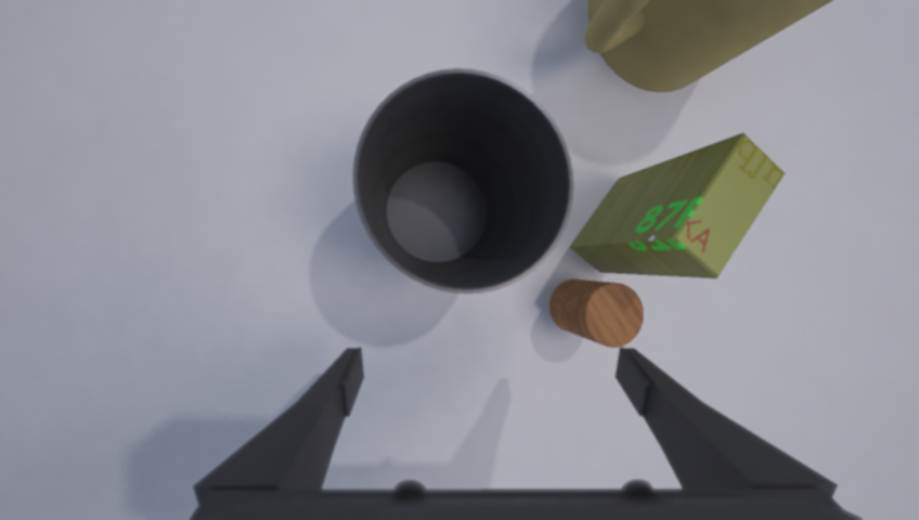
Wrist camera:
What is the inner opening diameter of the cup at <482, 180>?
Approximately 5.7 cm
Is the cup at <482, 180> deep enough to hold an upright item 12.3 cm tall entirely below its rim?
No
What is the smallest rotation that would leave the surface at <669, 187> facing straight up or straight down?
Approximately 90°
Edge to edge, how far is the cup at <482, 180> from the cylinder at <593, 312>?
Approximately 3.6 cm
